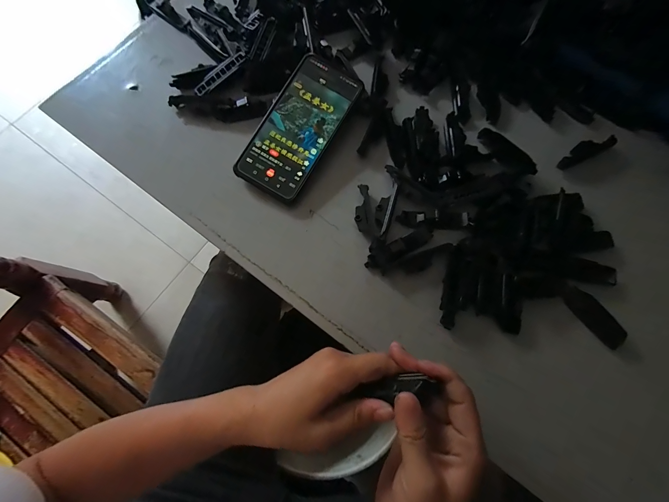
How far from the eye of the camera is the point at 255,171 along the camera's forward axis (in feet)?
1.11

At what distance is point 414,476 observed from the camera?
0.20 m

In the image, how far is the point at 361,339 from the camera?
307 millimetres

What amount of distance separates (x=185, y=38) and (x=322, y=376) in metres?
0.45

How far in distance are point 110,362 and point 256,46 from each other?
0.56 meters

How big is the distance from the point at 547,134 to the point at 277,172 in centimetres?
33.5

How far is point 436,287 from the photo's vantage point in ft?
1.03

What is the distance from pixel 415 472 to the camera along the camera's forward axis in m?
0.20

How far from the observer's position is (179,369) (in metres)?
0.40

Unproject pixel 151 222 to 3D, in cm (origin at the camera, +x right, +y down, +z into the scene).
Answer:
(-55.6, -8.6, 91.5)

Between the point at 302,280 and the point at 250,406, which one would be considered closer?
the point at 250,406

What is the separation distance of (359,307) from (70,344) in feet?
1.86

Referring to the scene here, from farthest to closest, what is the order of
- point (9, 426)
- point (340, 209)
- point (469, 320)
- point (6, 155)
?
1. point (6, 155)
2. point (9, 426)
3. point (340, 209)
4. point (469, 320)

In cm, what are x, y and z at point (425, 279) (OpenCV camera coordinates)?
(9.6, 3.0, 31.8)

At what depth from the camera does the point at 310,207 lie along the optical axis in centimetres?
34.2

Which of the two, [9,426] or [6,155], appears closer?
[9,426]

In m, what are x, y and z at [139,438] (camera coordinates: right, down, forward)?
(-0.154, 0.149, 0.238)

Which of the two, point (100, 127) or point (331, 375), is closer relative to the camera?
point (331, 375)

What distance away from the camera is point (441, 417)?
224mm

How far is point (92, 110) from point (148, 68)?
3.47 inches

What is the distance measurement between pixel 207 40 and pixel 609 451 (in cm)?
65.1

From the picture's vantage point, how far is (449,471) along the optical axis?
203mm

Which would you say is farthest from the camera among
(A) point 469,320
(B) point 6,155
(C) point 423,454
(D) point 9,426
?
(B) point 6,155
